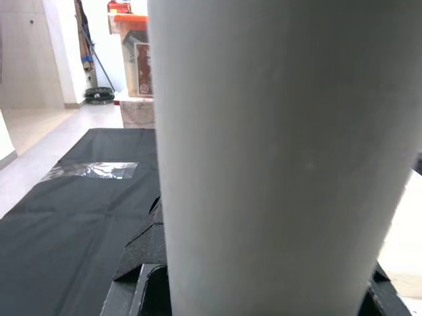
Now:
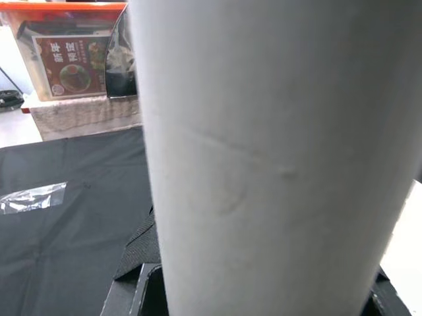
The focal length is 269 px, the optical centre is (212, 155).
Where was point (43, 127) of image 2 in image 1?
[126, 118]
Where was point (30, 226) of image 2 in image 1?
[105, 190]
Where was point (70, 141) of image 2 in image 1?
[146, 132]
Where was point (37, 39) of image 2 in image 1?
[137, 45]
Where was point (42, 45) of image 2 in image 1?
[140, 50]
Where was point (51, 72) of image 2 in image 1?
[142, 73]
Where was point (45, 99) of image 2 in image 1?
[133, 95]
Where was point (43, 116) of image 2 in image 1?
[128, 109]
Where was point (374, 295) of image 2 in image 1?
on the gripper
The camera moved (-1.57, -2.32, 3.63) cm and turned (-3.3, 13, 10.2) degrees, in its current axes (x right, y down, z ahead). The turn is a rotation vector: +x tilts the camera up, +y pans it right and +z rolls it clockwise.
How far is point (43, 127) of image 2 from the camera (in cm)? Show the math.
Same point in image 1: (126, 118)
Lens distortion: small
Corrected for the turn = (126, 118) rotated by (3.3, -13, -10.2) degrees = (44, 121)
Shift in y = 121 - 127 = -6 px, too small to triangulate
Depth by eye ≈ 85.4 cm
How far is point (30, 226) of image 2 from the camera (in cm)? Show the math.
Same point in image 1: (105, 190)
Lens distortion: small
Corrected for the turn = (105, 190) rotated by (3.3, -13, -10.2) degrees = (35, 204)
Shift in y = 204 - 226 = -22 px
Pixels from centre = 204 - 155 = 49 px
Depth = (focal length · move down - pixels from centre · move ahead) / shift = (269 · (-2.32) - 49 · 3.63) / (-22) = (-624.08 - 177.87) / (-22) = -801.95 / (-22) = 36.5 cm
